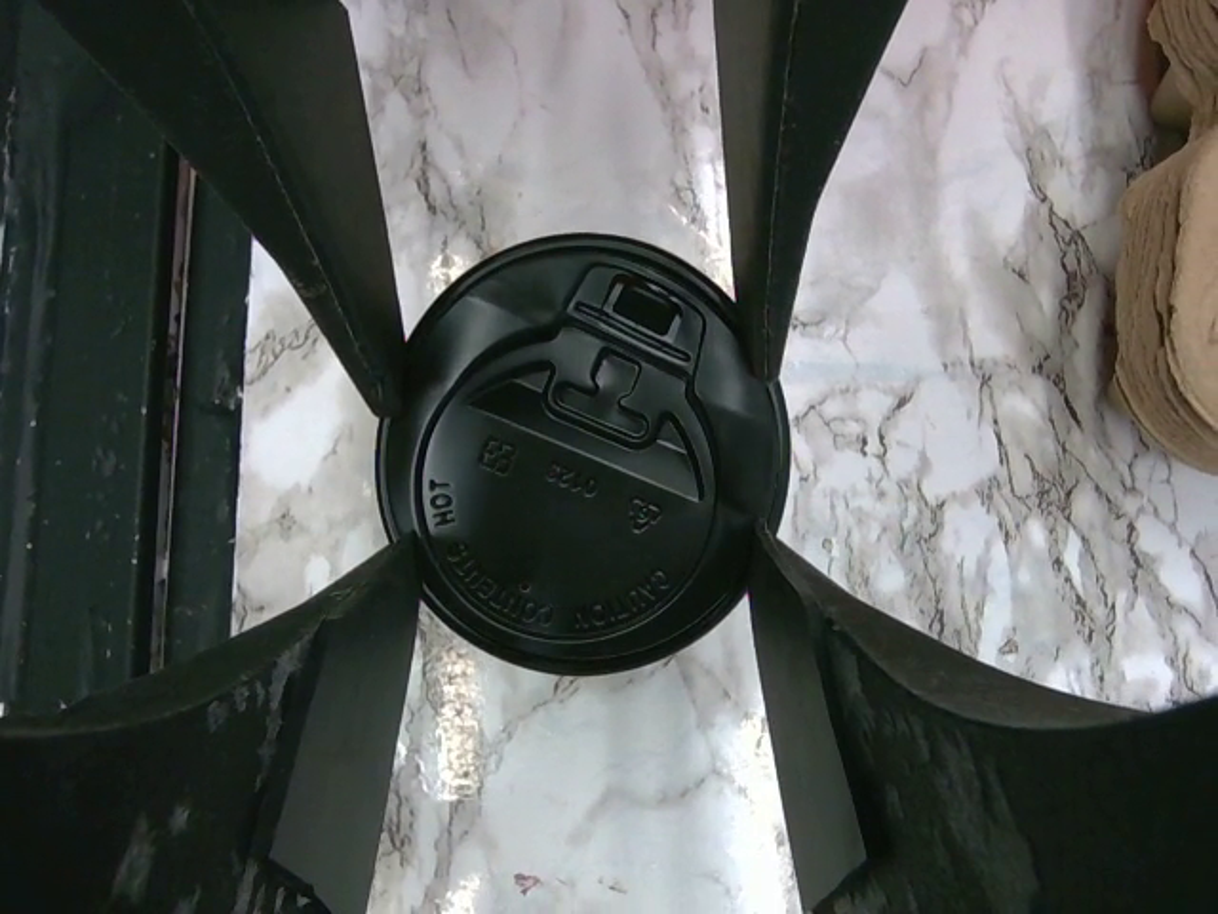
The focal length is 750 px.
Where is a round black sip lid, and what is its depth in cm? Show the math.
Location: (585, 456)
Endpoints: (517, 664), (653, 248)
Apparent span = √((653 - 517)² + (664 - 248)²) = 438 px
Real span ≈ 8.8 cm
Distance from the camera = focal length × real span / apparent span = 750 × 8.8 / 438 = 15.1 cm
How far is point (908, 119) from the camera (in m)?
0.278
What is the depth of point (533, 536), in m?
0.148
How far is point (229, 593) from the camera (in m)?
0.276
